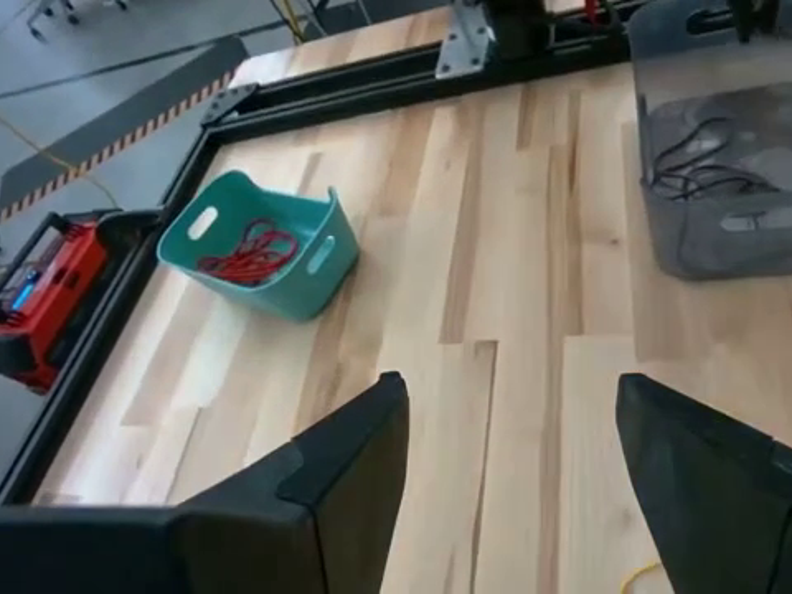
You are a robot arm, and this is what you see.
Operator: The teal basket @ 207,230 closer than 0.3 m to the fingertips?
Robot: no
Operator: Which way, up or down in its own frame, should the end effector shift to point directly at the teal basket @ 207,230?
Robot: down
